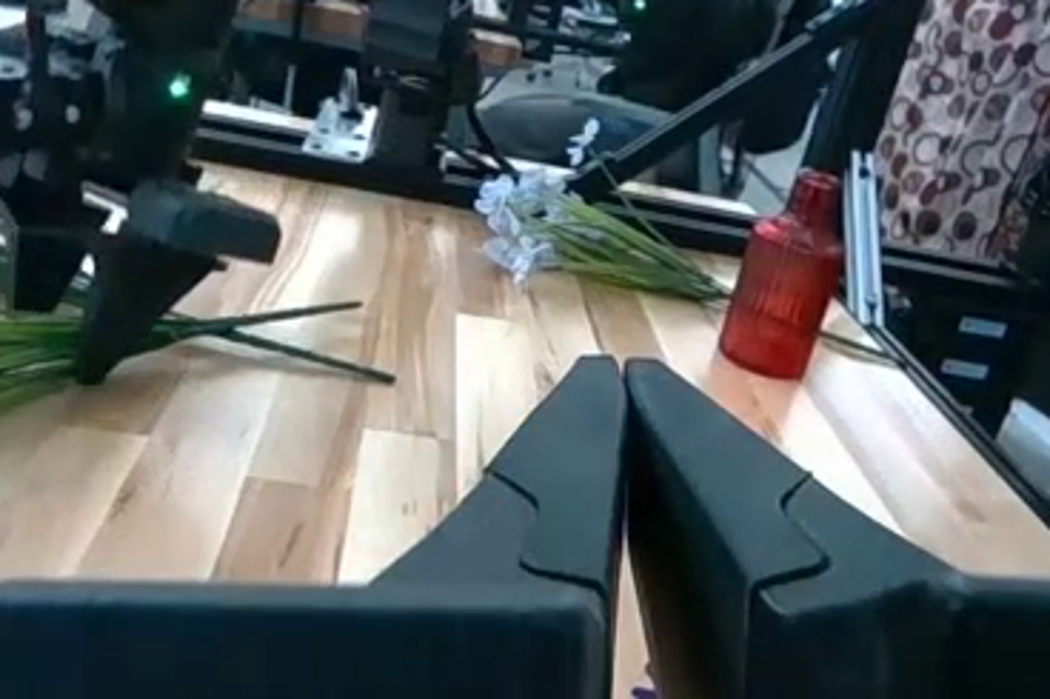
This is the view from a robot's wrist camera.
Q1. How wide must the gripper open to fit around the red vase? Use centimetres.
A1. 5.8 centimeters.

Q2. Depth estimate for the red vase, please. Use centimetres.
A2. 54.7 centimeters.

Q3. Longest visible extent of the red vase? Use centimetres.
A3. 12.8 centimeters.

